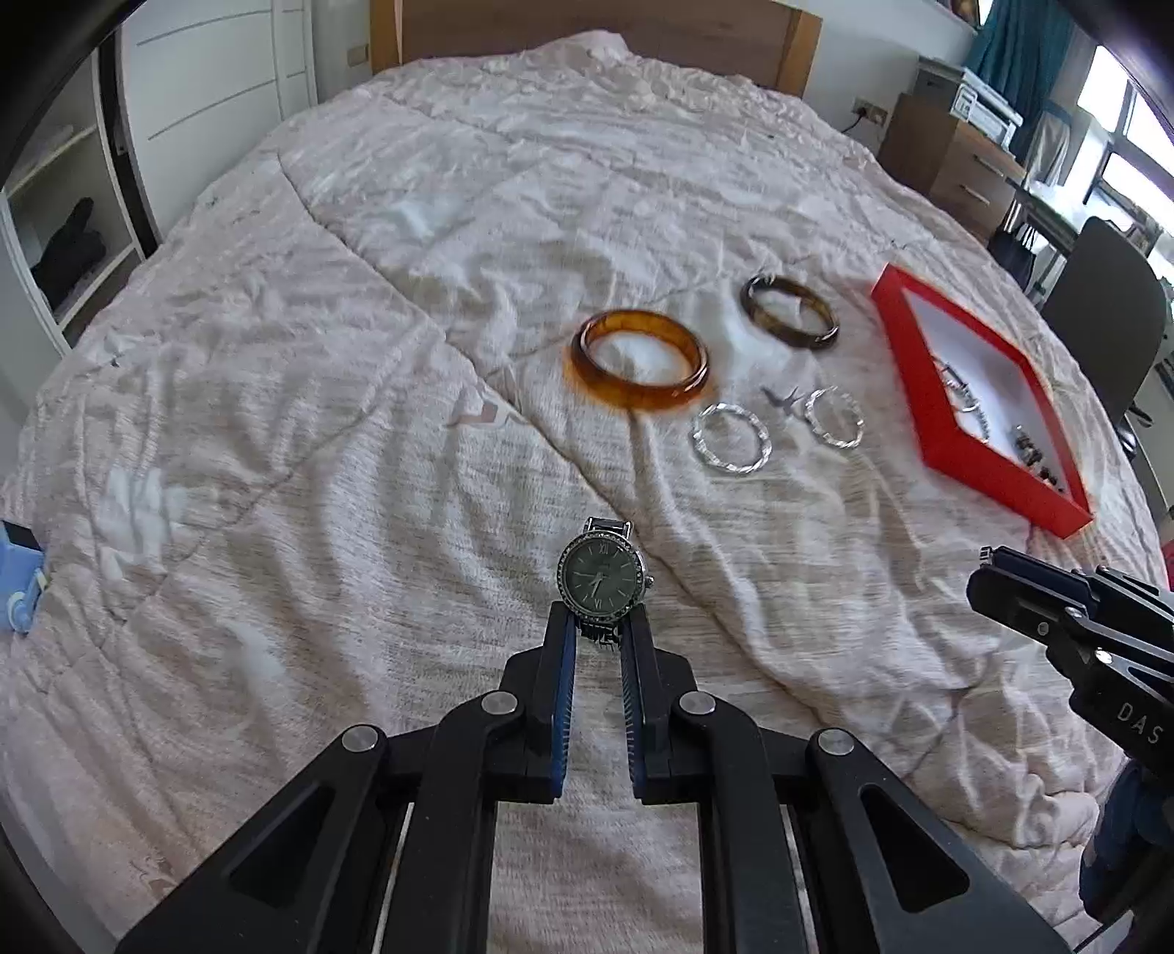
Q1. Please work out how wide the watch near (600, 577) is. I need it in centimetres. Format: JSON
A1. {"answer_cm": 2.4}

